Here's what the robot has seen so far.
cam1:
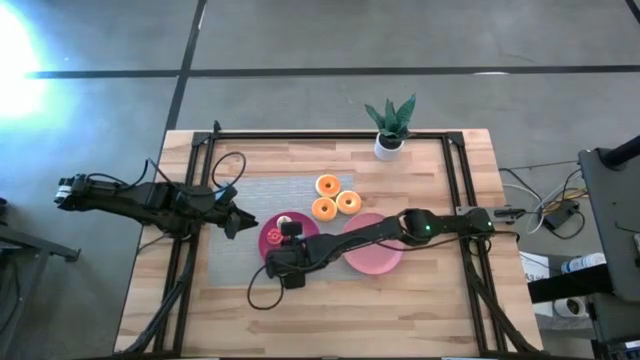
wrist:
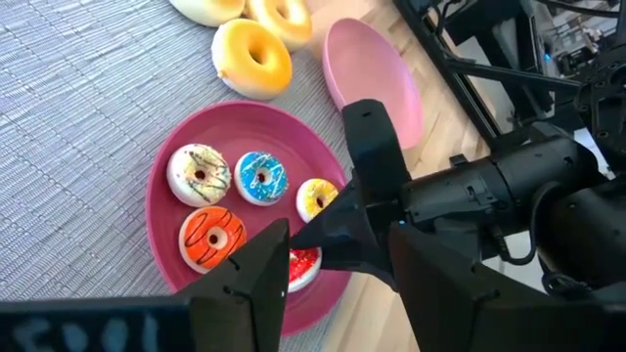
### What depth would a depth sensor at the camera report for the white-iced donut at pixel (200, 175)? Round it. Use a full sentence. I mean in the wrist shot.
Relative to the camera, the white-iced donut at pixel (200, 175) sits at a depth of 25 centimeters.

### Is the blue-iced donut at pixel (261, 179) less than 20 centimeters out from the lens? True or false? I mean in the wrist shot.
False.

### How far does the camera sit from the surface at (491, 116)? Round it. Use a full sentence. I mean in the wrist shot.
The z-distance from the camera to the surface at (491, 116) is 72 centimeters.

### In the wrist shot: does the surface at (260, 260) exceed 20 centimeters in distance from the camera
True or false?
False.

